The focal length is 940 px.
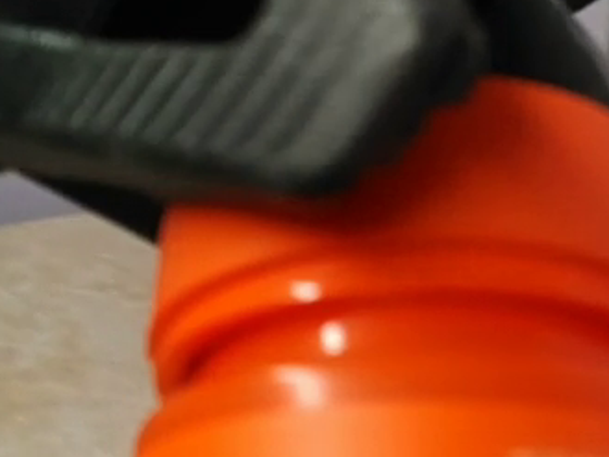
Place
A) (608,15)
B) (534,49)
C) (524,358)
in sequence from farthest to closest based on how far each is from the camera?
(608,15) → (534,49) → (524,358)

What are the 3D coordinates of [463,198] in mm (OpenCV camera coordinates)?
(11, -2, 64)

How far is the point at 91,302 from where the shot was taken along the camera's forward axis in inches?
24.87

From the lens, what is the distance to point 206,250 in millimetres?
71

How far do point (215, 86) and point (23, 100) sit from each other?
2.3cm

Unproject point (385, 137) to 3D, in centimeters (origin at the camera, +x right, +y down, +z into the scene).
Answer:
(0.5, -0.6, 5.8)

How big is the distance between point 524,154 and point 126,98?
0.030m

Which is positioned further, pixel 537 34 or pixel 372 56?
pixel 537 34

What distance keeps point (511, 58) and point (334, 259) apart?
86 millimetres

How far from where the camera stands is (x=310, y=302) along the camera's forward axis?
6.3 centimetres

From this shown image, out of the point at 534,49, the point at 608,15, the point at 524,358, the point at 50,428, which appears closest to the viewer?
the point at 524,358

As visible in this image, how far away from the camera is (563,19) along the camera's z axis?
137mm

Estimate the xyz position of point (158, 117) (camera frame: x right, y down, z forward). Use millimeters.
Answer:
(-11, -8, 70)

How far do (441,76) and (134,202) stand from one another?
0.075 meters

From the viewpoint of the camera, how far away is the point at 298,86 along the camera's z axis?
62 mm

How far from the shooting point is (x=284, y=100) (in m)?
0.062

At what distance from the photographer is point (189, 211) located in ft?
0.248

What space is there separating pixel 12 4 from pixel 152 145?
0.042 metres

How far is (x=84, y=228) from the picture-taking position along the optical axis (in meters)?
0.729

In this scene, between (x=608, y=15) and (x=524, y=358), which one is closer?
(x=524, y=358)

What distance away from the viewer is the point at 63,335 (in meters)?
0.597

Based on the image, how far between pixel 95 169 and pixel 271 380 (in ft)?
0.091

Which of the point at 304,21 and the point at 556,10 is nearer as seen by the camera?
the point at 304,21
